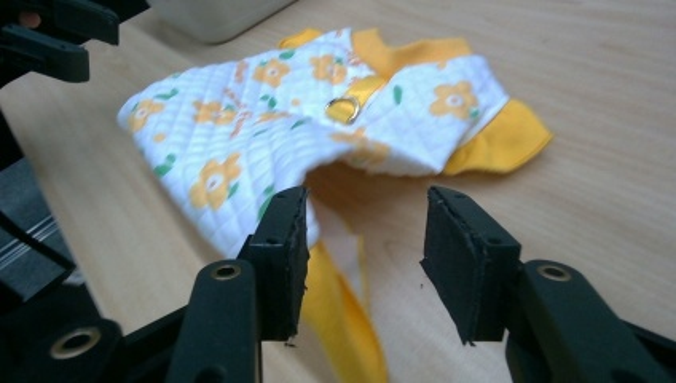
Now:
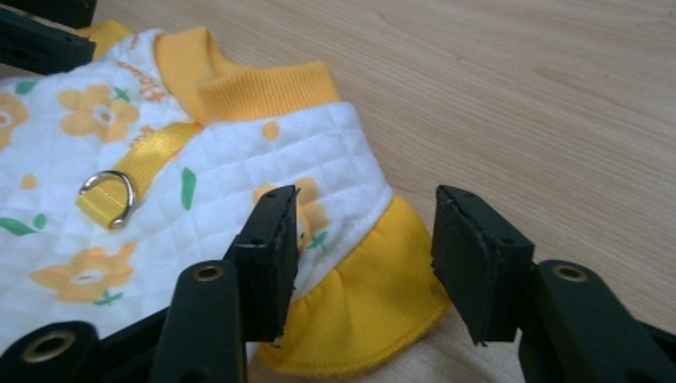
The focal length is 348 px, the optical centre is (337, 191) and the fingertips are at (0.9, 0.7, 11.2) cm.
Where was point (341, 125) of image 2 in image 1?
[479, 66]
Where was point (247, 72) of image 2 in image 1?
[423, 42]
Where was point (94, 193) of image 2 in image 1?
[334, 107]
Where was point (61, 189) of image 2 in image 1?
[314, 106]
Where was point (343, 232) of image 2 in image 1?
[484, 112]
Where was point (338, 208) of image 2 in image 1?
[481, 100]
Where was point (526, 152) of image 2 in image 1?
[592, 88]
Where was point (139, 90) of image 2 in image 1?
[348, 59]
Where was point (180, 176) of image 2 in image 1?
[392, 89]
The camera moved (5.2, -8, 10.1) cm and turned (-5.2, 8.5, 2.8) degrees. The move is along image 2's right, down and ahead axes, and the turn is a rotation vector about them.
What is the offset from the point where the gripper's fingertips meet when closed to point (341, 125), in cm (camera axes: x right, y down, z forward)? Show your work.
Same point in image 1: (479, 66)
Lens distortion: small
Without the rotation = (479, 66) rotated by (5.2, -8.5, -2.8) degrees = (419, 30)
Parallax in y = 30 − 125 = -95 px
Pixels from centre = 30 − 191 = -161 px
Depth = (focal length × move down − pixels from centre × move ahead) ÷ parallax = (348 × (-8) − (-161) × 10.1) ÷ (-95) = (-2784 − (-1626.1)) ÷ (-95) = -1157.9 ÷ (-95) = 12.2 cm
Right of the camera = (x − centre x) × depth ÷ focal length = (341 − 337) × 12.2 ÷ 348 = 0.1 cm
Down from the camera = (y − centre y) × depth ÷ focal length = (125 − 191) × 12.2 ÷ 348 = -2.3 cm
From the fingertips = (right, down, depth) − fingertips = (0.1, -2.3, 12.2) − (0.9, 0.7, 11.2) = (-0.8, -3.0, 1.0) cm
If I closed now, would that point be between the fingertips? no
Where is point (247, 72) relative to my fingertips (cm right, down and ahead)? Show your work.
Same point in image 1: (423, 42)
Lens distortion: small
Without the rotation = (423, 42) rotated by (5.2, -8.5, -2.8) degrees = (364, 4)
Parallax in x = 364 − 247 = 117 px
Pixels from centre = 364 − 337 = 27 px
Depth = (focal length × move right − pixels from centre × move ahead) ÷ parallax = (348 × 5.2 − 27 × 10.1) ÷ 117 = (1809.6 − 272.7) ÷ 117 = 1536.9 ÷ 117 = 13.1 cm
Right of the camera = (x − centre x) × depth ÷ focal length = (247 − 337) × 13.1 ÷ 348 = -3.4 cm
Down from the camera = (y − centre y) × depth ÷ focal length = (72 − 191) × 13.1 ÷ 348 = -4.5 cm
From the fingertips = (right, down, depth) − fingertips = (-3.4, -4.5, 13.1) − (0.9, 0.7, 11.2) = (-4.3, -5.2, 1.9) cm
If I closed now, would that point be between the fingertips? no
